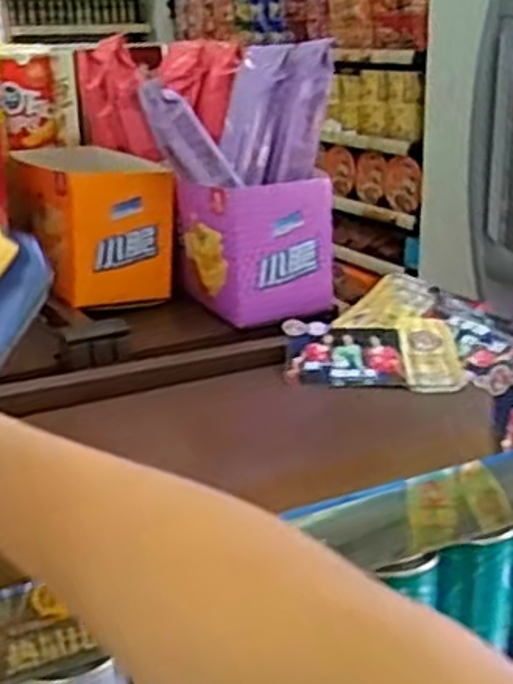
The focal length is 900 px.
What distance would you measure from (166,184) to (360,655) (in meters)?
0.53

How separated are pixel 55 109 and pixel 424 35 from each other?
192.7 cm

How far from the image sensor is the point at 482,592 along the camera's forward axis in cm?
59.2

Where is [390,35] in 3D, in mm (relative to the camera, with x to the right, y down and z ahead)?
(421, -966, 2794)

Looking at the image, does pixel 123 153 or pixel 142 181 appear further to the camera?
pixel 123 153

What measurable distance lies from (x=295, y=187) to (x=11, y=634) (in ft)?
1.38

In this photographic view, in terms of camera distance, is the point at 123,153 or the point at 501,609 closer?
the point at 501,609

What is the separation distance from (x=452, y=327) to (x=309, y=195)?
15.3 centimetres

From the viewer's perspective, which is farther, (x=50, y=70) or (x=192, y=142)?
(x=50, y=70)

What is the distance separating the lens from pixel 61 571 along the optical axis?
0.34 meters

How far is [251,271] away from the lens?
0.71 metres

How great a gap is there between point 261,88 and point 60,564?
526 mm

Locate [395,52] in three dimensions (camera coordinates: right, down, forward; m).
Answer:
(0.437, -0.913, 2.800)

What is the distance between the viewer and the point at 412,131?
281.7cm

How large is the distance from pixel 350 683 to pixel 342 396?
36.6 centimetres

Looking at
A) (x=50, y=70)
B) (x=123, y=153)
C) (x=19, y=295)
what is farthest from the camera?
(x=50, y=70)

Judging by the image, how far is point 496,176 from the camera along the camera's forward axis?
2.17m

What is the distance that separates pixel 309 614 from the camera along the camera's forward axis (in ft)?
0.92

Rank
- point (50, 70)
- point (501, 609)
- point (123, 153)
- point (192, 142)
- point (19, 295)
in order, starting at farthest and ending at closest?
1. point (50, 70)
2. point (123, 153)
3. point (192, 142)
4. point (501, 609)
5. point (19, 295)

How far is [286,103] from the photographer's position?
0.77 m

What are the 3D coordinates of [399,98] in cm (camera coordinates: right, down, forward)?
(45.4, -77.2, 282.5)

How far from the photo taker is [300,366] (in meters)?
0.66

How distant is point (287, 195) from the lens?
709 millimetres
